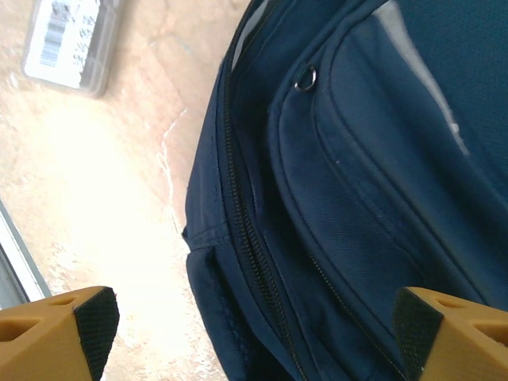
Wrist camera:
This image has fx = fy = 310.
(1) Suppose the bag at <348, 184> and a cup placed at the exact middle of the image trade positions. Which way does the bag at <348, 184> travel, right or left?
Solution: Left.
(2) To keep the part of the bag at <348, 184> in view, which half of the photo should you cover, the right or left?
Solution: Left.
